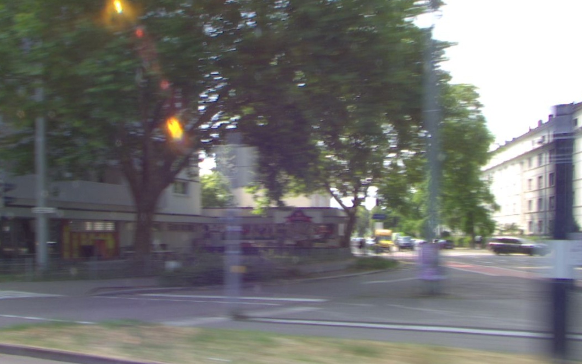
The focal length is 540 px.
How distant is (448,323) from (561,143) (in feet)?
13.3

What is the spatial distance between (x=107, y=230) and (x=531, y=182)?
212 ft

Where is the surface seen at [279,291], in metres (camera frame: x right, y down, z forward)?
(-0.38, 3.35, 16.96)

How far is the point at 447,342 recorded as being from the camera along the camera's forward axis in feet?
25.4

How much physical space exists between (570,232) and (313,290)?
460 inches

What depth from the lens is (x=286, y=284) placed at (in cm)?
2038

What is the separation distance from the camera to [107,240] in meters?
37.4

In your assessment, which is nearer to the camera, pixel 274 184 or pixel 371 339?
pixel 371 339

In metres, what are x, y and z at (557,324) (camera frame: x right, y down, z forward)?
(2.93, 1.53, 6.16)

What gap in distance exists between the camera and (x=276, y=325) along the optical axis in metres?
9.43

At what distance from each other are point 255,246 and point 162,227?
9.04m

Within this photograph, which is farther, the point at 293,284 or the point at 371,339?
the point at 293,284

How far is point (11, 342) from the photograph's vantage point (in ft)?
24.0

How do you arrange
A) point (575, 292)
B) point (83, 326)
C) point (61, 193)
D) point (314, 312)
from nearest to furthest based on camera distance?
point (575, 292) < point (83, 326) < point (314, 312) < point (61, 193)

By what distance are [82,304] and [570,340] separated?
35.7 feet

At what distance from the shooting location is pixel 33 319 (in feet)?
33.7

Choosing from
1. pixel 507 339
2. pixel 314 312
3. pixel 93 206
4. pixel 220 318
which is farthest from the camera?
pixel 93 206

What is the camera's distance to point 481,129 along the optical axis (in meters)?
39.0

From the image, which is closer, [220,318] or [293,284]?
[220,318]

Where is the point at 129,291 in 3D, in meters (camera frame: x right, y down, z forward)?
(-5.14, 3.31, 16.48)

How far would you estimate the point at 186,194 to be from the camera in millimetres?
47363

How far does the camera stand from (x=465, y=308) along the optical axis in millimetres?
10916

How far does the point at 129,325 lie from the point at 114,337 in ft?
3.94
